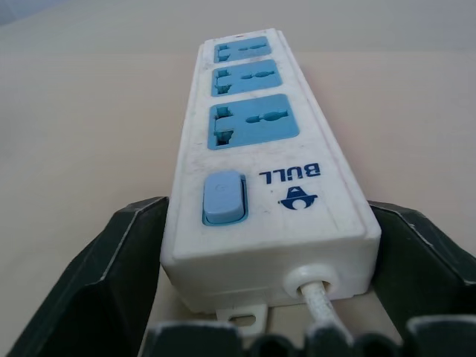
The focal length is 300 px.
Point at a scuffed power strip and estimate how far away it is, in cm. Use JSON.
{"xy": [270, 216], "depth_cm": 7.6}
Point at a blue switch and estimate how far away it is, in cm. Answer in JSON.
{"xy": [224, 195], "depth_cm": 7.9}
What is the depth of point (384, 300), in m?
0.078
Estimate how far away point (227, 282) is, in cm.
7.8
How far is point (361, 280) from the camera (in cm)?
8.0
